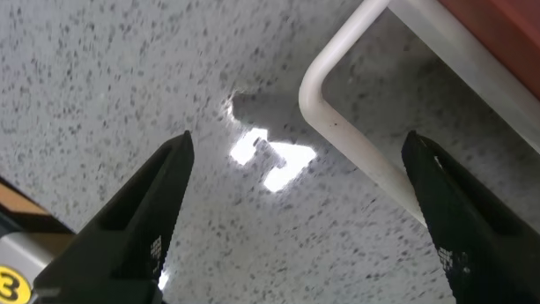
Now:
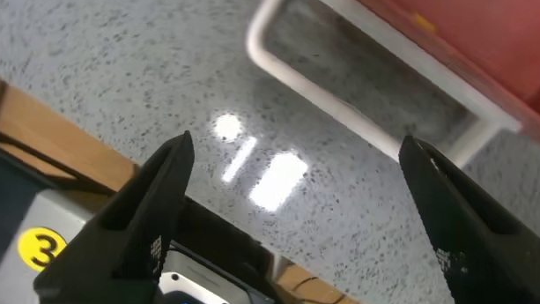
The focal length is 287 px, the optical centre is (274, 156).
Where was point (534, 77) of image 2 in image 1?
hidden
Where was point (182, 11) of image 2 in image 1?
[137, 120]
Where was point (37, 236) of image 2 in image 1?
[1, 273]
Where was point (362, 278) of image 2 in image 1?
out of view
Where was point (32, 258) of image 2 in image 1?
out of view
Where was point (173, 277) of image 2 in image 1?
out of view
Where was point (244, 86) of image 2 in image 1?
[199, 203]
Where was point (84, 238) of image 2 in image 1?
on the gripper
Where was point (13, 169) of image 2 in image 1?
out of view
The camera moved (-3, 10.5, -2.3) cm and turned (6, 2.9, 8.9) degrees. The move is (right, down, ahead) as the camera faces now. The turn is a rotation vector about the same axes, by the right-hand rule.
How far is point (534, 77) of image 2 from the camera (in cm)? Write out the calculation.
Match in image 1: hidden, so can't triangulate
Depth ~ 18.2 cm
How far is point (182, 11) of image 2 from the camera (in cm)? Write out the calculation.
Match in image 1: (137, 120)
Lens distortion: small
Corrected for the turn = (137, 120) rotated by (-6, -2.9, -8.9) degrees = (118, 173)
Shift in y = 173 - 11 = 162 px
Pixels from centre = 173 - 156 = 17 px
Depth = (focal length * move down - pixels from centre * move ahead) / shift = (287 * 10.5 - 17 * (-2.3)) / 162 = (3013.5 - (-39.1)) / 162 = 3052.6 / 162 = 18.8 cm
